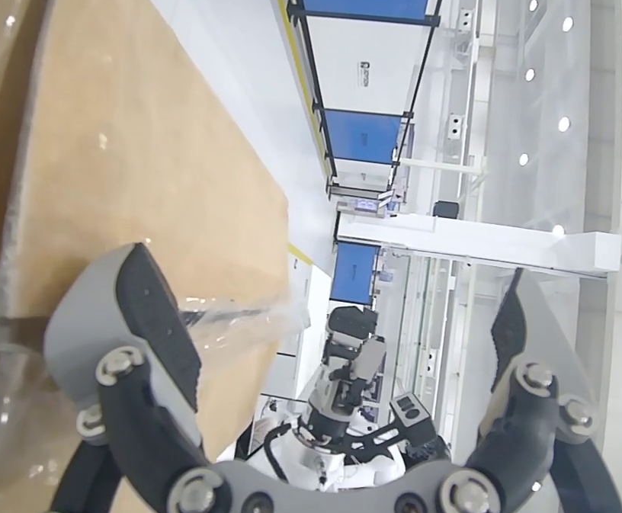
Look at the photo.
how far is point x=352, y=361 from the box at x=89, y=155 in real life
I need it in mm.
351 mm
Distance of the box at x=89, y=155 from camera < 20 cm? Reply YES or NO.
YES
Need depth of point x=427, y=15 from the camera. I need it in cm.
261 cm
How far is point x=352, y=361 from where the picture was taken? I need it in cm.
41 cm
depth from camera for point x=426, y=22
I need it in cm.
267 cm
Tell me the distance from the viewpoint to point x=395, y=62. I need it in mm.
3166 mm
